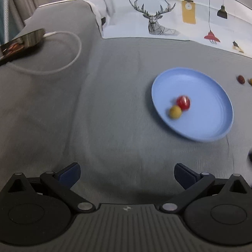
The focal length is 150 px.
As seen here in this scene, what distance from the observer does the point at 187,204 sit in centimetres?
5.9

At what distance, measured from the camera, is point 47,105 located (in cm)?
19.8

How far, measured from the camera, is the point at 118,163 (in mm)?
250

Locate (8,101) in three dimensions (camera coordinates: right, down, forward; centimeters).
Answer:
(-15.9, -3.5, 14.5)

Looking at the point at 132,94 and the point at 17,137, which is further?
the point at 132,94

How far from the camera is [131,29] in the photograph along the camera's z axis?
461 millimetres

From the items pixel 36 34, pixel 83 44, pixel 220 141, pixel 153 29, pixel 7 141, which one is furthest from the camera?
pixel 153 29

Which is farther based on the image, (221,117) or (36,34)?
(221,117)

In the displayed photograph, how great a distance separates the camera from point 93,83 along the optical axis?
33.9 centimetres

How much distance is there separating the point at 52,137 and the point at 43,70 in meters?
0.106

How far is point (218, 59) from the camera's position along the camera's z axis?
0.386 m

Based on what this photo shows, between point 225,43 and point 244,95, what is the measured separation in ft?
0.976

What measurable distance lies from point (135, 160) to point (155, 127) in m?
0.076

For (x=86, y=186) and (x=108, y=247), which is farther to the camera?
(x=86, y=186)

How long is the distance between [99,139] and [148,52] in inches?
11.88

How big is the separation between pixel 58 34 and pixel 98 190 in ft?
0.992

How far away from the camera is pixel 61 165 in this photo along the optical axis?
21.4cm

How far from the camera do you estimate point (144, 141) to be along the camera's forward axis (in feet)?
0.875

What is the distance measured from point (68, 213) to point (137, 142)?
220 millimetres

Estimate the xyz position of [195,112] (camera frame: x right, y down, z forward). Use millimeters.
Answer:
(151, -30, 287)

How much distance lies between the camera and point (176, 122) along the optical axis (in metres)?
0.276

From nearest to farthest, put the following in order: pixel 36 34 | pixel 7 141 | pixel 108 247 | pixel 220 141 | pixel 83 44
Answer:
pixel 108 247, pixel 7 141, pixel 36 34, pixel 220 141, pixel 83 44

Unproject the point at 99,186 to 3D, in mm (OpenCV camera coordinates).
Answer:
(-47, 106, 237)
